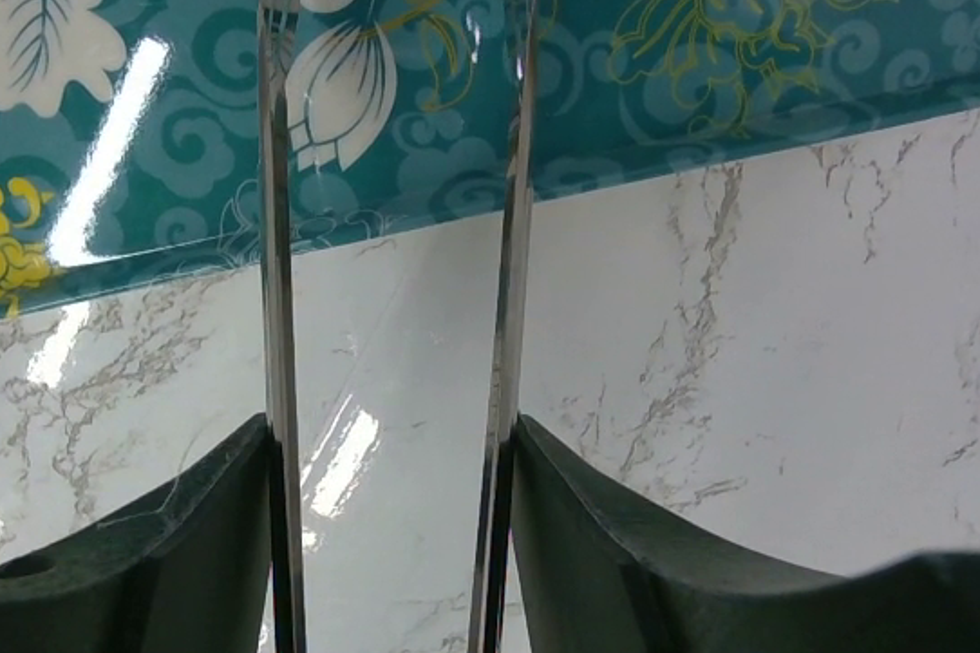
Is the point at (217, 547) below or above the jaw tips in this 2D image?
In the 2D image, the point at (217, 547) is below the jaw tips.
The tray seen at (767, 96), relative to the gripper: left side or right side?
Right, that's it.
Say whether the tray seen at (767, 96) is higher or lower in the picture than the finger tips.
The tray seen at (767, 96) is higher in the picture.
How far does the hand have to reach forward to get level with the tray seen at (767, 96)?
Roughly 10.4 cm.
